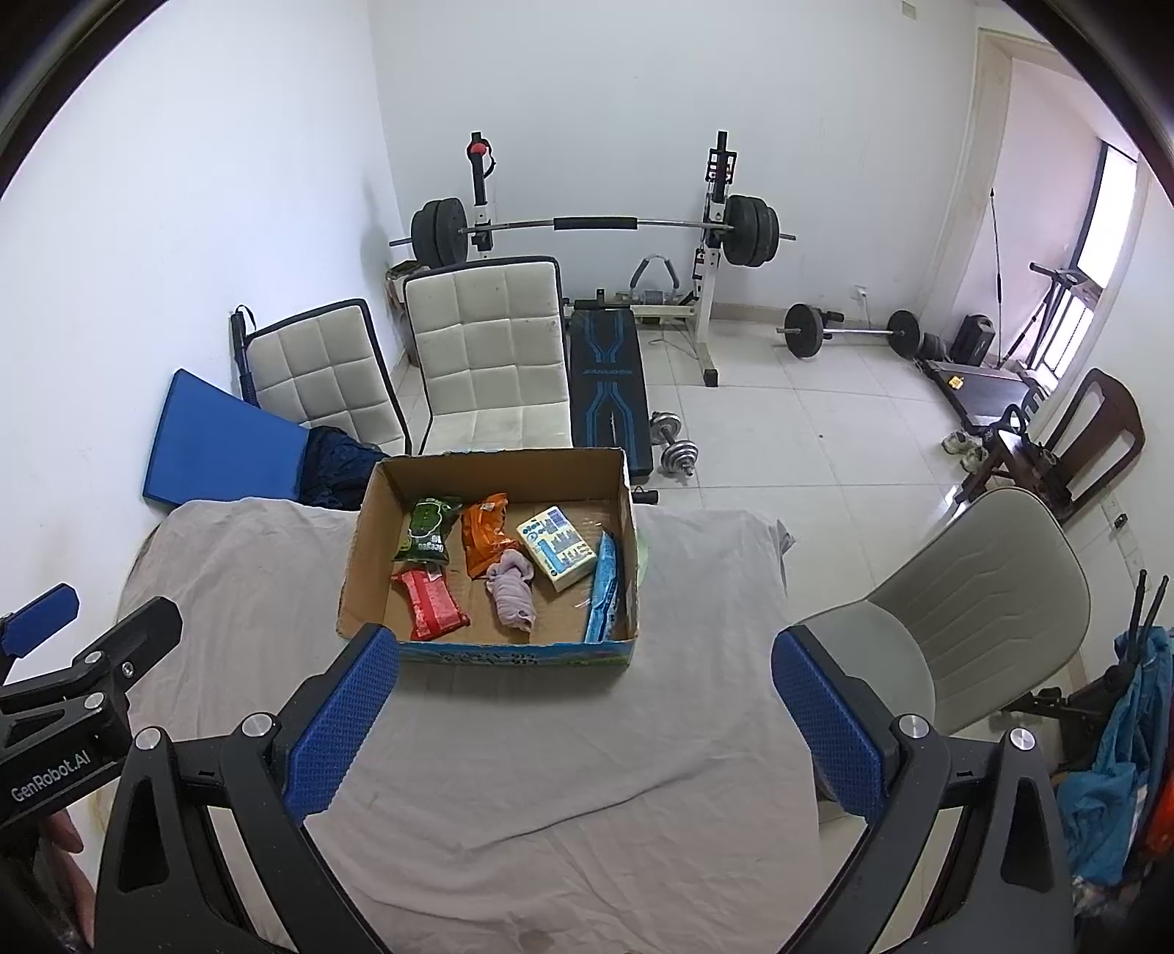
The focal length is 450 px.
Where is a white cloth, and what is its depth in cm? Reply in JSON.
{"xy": [593, 809], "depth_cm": 41.3}
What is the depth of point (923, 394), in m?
1.972
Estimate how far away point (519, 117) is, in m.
1.435
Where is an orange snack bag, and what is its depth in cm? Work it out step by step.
Pixel: (483, 521)
Edges: (478, 503), (495, 562)
Size in pixels = sqrt((495 - 478)^2 + (562 - 503)^2) = 61 px
True size ≈ 8.2 cm
Depth = focal length * true size / size in pixels = 450 * 8.2 / 61 = 60.5 cm
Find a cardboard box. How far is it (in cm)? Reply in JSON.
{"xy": [585, 481], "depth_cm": 62.1}
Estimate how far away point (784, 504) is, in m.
1.537
